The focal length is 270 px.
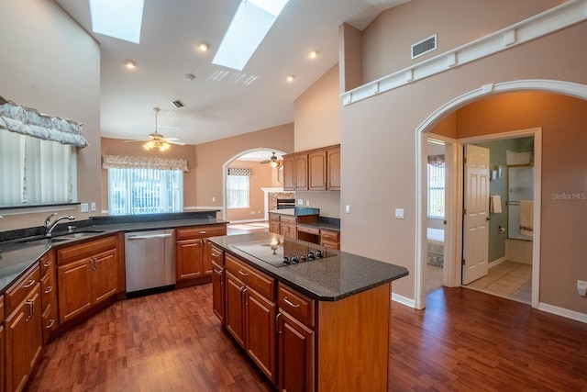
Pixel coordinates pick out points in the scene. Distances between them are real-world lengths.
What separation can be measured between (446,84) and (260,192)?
928 centimetres

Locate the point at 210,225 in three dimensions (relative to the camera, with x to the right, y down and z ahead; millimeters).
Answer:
(-1219, 431, 3975)

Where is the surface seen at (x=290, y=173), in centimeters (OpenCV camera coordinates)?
(-7, -47, 560)

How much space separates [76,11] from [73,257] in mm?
2751

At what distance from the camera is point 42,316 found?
2.24 meters

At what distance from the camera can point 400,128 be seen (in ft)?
10.9

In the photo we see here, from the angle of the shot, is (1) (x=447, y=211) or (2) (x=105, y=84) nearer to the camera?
(1) (x=447, y=211)

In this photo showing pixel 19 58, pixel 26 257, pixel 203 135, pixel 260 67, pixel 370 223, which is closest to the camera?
pixel 26 257

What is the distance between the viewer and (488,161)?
14.2 ft

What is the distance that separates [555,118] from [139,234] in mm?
5121

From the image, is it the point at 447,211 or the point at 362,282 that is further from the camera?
the point at 447,211

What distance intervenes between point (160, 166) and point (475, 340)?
816cm

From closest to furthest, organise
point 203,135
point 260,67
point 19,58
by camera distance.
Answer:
1. point 19,58
2. point 260,67
3. point 203,135

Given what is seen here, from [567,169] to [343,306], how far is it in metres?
3.16

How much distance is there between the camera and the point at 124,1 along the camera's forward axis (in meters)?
3.38

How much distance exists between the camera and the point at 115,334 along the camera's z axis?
2.61 m

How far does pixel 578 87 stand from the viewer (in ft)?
6.78

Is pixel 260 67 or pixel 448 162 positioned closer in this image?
pixel 448 162

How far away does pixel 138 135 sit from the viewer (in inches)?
294

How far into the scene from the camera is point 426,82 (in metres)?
3.05

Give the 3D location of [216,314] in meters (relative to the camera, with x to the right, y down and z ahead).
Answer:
(-0.78, 1.20, 2.75)

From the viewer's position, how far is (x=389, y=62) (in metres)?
3.69

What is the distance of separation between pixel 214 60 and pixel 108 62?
4.98 ft
